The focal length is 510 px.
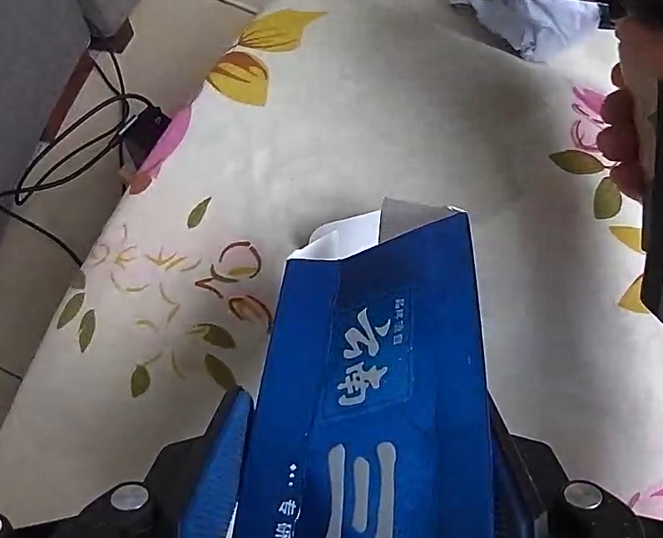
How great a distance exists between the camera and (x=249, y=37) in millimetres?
243

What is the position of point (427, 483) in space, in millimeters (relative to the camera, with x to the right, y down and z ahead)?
(18, 40, 88)

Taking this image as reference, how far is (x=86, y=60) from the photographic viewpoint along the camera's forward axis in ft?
1.718

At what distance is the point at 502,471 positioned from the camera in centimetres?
8.4

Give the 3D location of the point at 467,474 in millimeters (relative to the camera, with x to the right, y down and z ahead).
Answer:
(25, 38, 86)

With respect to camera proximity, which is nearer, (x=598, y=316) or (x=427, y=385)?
(x=427, y=385)

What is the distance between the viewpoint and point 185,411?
7.03 inches

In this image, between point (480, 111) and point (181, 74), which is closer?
point (480, 111)

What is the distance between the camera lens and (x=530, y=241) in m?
0.211

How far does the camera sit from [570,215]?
0.713 ft

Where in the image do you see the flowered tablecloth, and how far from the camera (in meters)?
(392, 120), 0.228 meters

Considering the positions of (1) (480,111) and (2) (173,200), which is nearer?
(2) (173,200)

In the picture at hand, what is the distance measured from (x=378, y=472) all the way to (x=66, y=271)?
438 millimetres

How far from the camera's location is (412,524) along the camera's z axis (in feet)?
0.274

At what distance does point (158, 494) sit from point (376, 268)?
0.253ft

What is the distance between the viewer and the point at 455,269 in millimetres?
119

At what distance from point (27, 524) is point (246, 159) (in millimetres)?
181

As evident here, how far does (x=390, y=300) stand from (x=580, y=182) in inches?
6.11
